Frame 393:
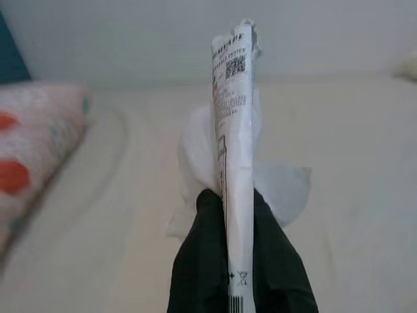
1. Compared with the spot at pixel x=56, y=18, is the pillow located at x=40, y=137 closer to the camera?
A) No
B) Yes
B
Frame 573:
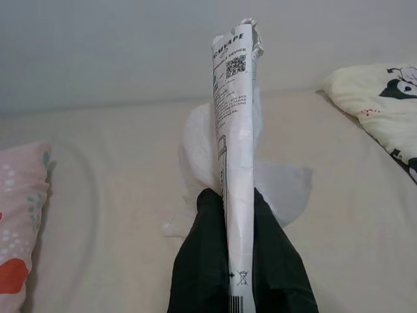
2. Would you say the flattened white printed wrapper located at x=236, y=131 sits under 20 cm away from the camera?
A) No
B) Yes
B
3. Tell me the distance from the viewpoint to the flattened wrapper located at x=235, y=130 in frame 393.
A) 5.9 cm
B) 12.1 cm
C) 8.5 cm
C
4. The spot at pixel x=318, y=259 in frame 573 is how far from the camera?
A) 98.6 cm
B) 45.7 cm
B
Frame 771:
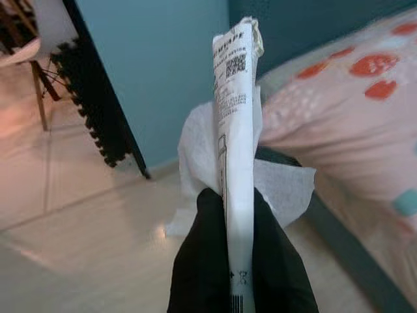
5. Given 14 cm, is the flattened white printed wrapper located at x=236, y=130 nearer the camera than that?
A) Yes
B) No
A
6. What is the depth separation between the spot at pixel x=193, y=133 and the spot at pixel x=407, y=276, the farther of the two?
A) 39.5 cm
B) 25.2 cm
A
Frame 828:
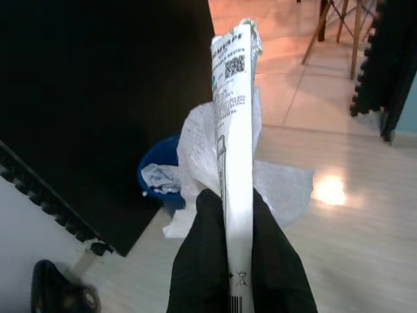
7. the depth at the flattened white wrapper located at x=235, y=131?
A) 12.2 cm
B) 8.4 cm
B
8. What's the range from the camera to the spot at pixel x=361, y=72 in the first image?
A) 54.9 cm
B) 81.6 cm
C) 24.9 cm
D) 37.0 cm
B
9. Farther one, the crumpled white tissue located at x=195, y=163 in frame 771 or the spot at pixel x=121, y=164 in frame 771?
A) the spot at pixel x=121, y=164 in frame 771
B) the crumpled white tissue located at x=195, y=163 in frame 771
A
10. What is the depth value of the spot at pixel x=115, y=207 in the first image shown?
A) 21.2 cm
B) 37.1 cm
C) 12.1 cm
B
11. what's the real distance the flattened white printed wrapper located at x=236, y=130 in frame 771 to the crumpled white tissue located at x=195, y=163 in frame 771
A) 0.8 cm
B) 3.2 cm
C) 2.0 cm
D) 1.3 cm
B
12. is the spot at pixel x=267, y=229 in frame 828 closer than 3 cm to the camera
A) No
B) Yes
A
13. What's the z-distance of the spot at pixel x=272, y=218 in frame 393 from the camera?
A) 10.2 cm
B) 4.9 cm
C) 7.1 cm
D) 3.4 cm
C
